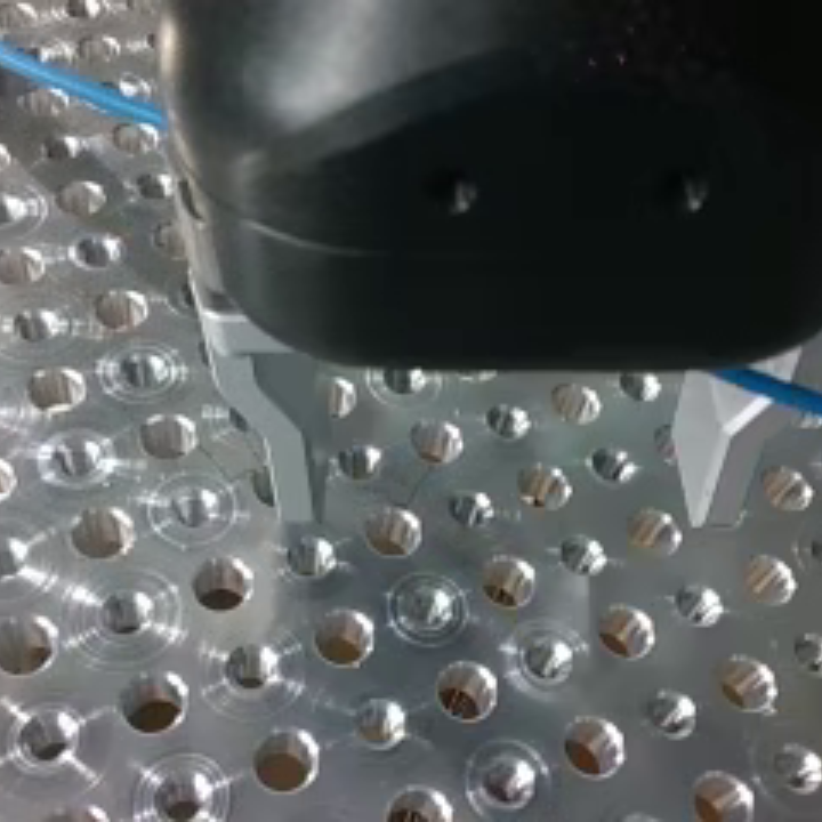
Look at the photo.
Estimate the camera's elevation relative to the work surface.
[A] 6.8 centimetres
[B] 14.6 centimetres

[B]

